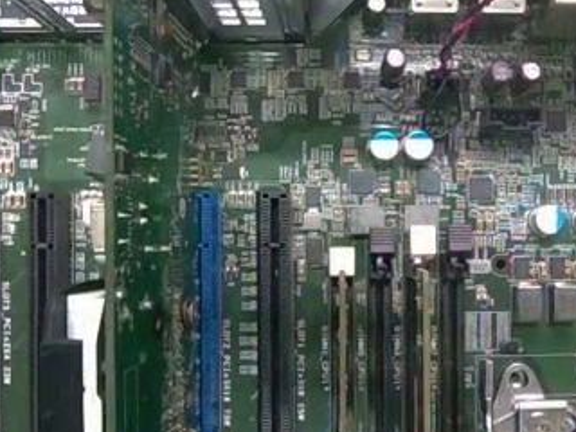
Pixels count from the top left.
What's the camera's distance to the spot at 72,398? around 134 mm
Please compute the straight-line distance between the spot at 218,297 and the spot at 521,26. around 112 mm
Give me the depth of the spot at 218,297. around 199 mm
